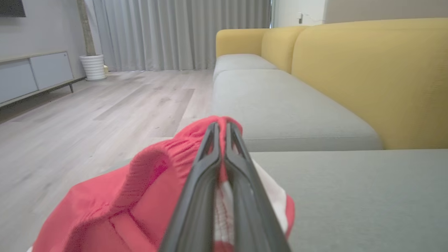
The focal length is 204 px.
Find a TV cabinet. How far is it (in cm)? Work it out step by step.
Pixel: (6, 77)
Endpoints: (5, 59), (16, 100)
Span in the image = √((16 - 5)² + (100 - 59)²) = 42 px
Real span ≈ 35.8 cm
Distance = focal length × real span / span in the image = 204 × 35.8 / 42 = 173.9 cm
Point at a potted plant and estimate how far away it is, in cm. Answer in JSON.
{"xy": [92, 64], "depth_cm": 296.2}
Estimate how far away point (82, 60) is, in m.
2.920
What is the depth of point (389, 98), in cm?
65.1
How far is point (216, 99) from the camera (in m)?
0.984
